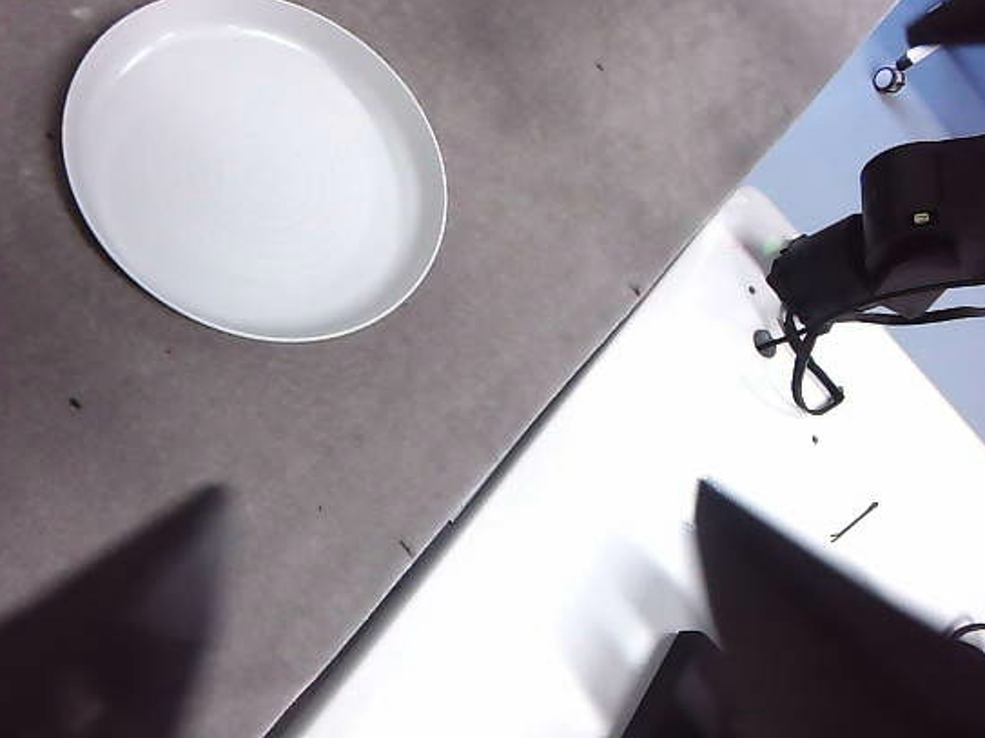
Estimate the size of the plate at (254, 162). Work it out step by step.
Real span: about 18.8 cm
Edges: (114, 25), (396, 307)
Apparent span = sqrt((396 - 114)^2 + (307 - 25)^2) = 399 px
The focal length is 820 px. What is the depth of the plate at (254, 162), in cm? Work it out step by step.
Depth = focal length * real span / apparent span = 820 * 18.8 / 399 = 38.6 cm
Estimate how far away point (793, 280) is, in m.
0.54
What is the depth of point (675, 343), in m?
0.51
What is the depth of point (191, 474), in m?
0.35
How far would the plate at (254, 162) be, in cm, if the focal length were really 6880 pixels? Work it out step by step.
Depth = focal length * real span / apparent span = 6880 * 18.8 / 399 = 324.2 cm
